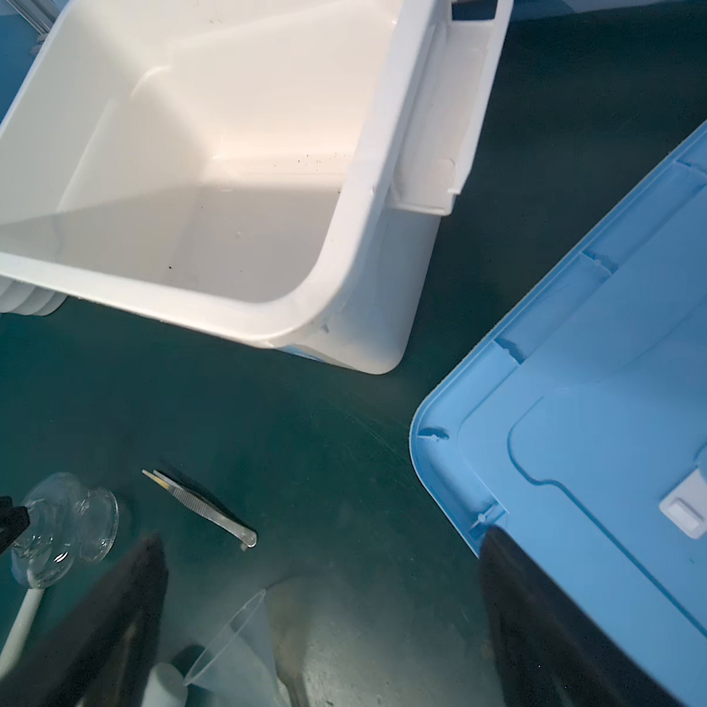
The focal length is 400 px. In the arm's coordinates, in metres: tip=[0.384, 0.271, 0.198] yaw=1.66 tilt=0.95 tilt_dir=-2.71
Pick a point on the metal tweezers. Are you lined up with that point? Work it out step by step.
Metal tweezers: at (194, 502)
Where the gripper would land if lowered straight down: (434, 522)
Offset right in the picture ≈ -0.187 m
Offset up in the picture ≈ 0.013 m
Picture right, in the arm's axes = (cos(yaw), sin(yaw)) = (cos(1.66), sin(1.66)) = (-0.089, 0.996)
Picture up, in the arm's axes = (-sin(yaw), cos(yaw)) = (-0.996, -0.089)
Move = offset right * picture right + offset up * picture up = -0.187 * (-0.089, 0.996) + 0.013 * (-0.996, -0.089) = (0.004, -0.187) m
New position = tip + move = (0.384, 0.271) + (0.004, -0.187) = (0.388, 0.084) m
Length of the move = sqrt(0.004^2 + (-0.187)^2) = 0.187 m
Lined up (within 0.02 m)? 0.187 >= 0.02, so no
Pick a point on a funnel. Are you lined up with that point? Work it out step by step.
Funnel: at (241, 681)
Where the gripper would land if lowered straight down: (434, 522)
Offset right in the picture ≈ -0.138 m
Offset up in the picture ≈ -0.091 m
Picture right, in the arm's axes = (cos(yaw), sin(yaw)) = (cos(1.66), sin(1.66)) = (-0.089, 0.996)
Picture up, in the arm's axes = (-sin(yaw), cos(yaw)) = (-0.996, -0.089)
Move = offset right * picture right + offset up * picture up = -0.138 * (-0.089, 0.996) + (-0.091) * (-0.996, -0.089) = (0.103, -0.129) m
New position = tip + move = (0.384, 0.271) + (0.103, -0.129) = (0.487, 0.142) m
Length of the move = sqrt(0.103^2 + (-0.129)^2) = 0.165 m
Lined up (within 0.02 m)? 0.165 >= 0.02, so no
